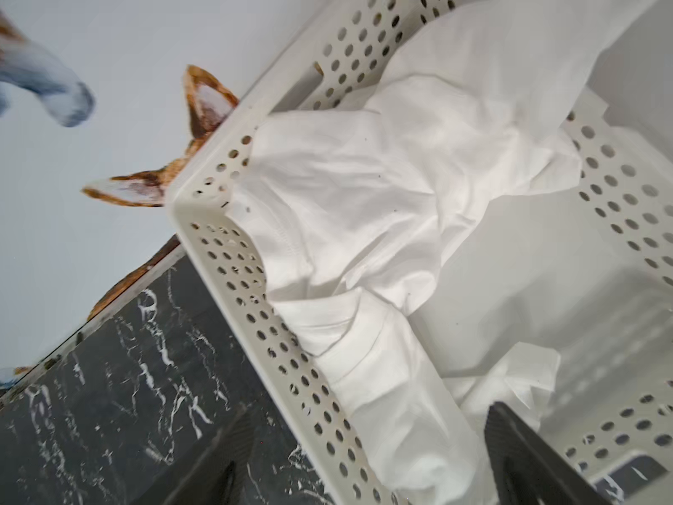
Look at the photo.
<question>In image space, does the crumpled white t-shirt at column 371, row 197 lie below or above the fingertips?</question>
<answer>above</answer>
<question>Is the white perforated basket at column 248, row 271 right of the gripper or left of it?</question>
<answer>left</answer>
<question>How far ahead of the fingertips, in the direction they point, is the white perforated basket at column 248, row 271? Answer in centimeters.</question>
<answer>15.2</answer>
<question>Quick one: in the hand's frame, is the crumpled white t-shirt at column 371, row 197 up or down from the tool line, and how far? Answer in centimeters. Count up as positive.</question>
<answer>2.8</answer>
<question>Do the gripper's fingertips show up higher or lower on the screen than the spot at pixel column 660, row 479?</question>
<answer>higher</answer>
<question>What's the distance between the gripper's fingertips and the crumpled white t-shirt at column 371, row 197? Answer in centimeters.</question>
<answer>15.3</answer>
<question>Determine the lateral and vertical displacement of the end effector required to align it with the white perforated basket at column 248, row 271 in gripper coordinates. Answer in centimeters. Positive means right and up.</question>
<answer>-10.7, -3.3</answer>
